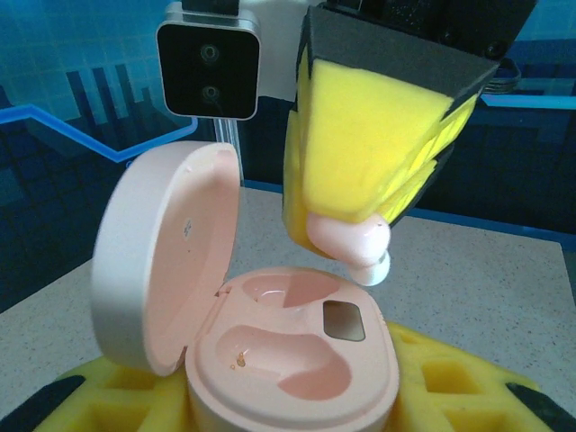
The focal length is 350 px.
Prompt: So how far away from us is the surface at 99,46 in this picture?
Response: about 55.8 cm

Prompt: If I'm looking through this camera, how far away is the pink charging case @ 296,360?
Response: about 6.6 cm

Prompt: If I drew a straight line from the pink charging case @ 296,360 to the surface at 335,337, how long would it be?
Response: about 0.8 cm

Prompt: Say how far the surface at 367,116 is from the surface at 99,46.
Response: about 62.8 cm

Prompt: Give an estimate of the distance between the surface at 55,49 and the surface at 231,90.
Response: about 50.5 cm

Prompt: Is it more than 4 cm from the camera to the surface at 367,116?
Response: yes

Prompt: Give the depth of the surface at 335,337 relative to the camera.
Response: about 6.7 cm

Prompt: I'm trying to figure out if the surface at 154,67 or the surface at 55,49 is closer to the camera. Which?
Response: the surface at 55,49

